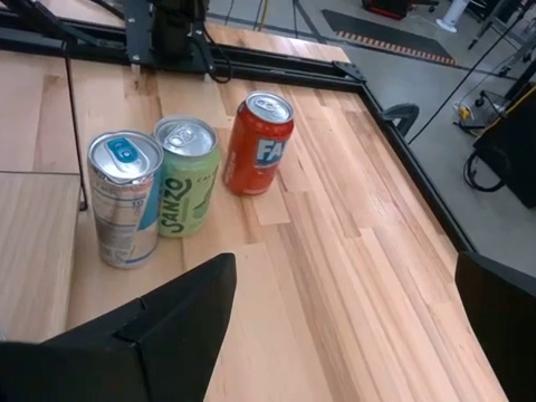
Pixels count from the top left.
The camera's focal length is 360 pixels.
(1) Gripper aimed at the orange Fanta, within 40 mm? Answer yes or no.
Solution: No
(2) Would moving the gripper 100 mm in its pointing direction leave it still before the orange Fanta? Answer yes or no.
Solution: Yes
